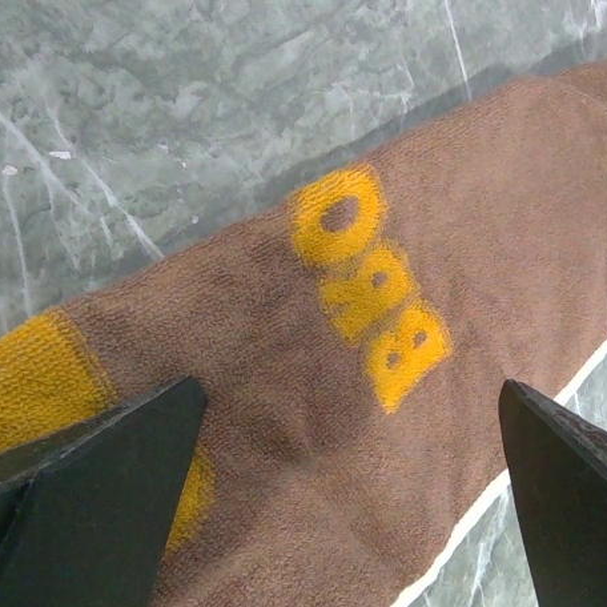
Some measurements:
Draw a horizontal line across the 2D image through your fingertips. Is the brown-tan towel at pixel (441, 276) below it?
No.

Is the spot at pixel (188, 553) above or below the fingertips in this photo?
The spot at pixel (188, 553) appears below the fingertips in the photo.

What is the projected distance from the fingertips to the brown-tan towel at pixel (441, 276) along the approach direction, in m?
About 0.061 m, forward only.

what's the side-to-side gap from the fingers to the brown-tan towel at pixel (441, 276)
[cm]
Something like 3.2 cm to the right.

